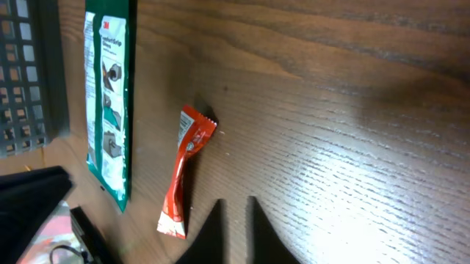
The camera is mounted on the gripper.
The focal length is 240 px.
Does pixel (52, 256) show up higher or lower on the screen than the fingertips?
Lower
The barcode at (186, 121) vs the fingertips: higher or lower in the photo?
Higher
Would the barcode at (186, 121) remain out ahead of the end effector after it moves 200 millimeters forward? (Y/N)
N
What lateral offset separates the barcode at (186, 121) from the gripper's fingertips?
Left: 39 millimeters
